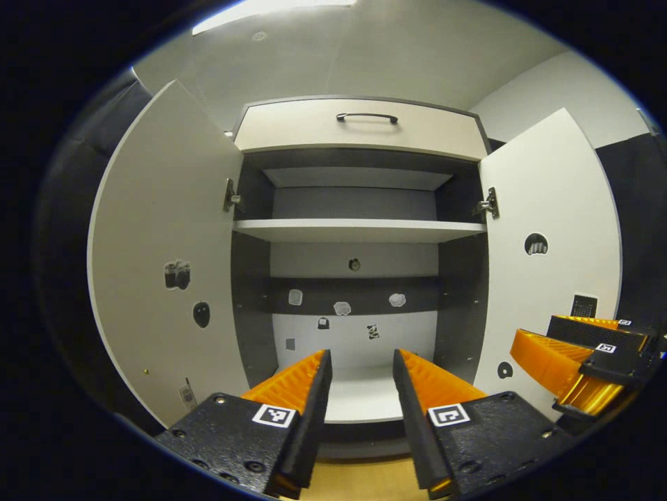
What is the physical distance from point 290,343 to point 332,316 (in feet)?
0.562

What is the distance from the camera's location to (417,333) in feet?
1.899

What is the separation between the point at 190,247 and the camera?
0.838 ft

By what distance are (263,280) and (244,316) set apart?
6.20 inches

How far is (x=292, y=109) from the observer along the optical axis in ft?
1.170

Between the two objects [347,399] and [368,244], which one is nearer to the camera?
[347,399]

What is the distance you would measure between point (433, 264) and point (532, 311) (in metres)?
0.379

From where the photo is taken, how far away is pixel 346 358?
0.598 m

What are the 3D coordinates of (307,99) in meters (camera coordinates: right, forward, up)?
(-0.067, 0.358, 0.352)

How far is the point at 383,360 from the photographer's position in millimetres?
584

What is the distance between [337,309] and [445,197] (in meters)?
0.460

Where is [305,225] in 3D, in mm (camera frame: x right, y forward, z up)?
(-46, 354, 45)

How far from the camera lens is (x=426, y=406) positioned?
0.066m

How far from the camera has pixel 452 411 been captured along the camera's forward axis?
0.052 m

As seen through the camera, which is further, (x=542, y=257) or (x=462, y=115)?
(x=462, y=115)

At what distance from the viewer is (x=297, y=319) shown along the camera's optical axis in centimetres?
61.9

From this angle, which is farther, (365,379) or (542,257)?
(365,379)

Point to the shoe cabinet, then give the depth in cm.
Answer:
(356,132), 34.6 cm
